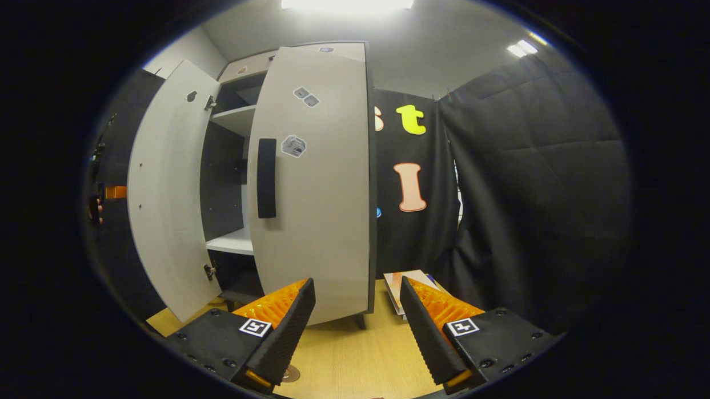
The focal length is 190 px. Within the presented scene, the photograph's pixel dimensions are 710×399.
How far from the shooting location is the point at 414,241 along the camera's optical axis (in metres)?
0.925

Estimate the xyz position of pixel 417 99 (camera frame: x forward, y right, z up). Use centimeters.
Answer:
(105.4, 43.8, 81.0)

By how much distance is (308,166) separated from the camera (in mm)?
344

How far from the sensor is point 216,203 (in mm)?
456

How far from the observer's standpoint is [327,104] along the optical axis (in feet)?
1.136

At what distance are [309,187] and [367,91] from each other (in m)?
0.298

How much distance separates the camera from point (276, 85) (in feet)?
1.016

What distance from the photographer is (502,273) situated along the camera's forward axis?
0.579m

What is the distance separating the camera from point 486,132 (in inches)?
27.10

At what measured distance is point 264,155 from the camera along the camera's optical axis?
0.960 feet

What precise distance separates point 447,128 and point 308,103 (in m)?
0.998

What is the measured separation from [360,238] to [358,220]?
46 mm

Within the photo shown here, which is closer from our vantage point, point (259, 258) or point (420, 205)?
point (259, 258)

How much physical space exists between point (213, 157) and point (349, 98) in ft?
1.459

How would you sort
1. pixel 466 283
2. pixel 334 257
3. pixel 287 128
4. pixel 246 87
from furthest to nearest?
pixel 466 283 > pixel 246 87 > pixel 334 257 > pixel 287 128

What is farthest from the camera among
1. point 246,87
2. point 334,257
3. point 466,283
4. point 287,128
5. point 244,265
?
point 466,283

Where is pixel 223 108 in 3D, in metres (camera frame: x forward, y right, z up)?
(0.401, -0.433, 0.344)

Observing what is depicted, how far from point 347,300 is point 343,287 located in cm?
4.9

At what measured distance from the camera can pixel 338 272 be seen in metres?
0.372

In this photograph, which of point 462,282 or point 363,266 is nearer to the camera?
point 363,266

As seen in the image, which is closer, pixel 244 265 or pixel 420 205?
pixel 244 265

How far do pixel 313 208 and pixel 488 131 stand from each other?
0.920 metres

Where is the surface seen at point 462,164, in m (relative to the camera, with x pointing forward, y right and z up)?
(0.895, 0.615, 0.231)
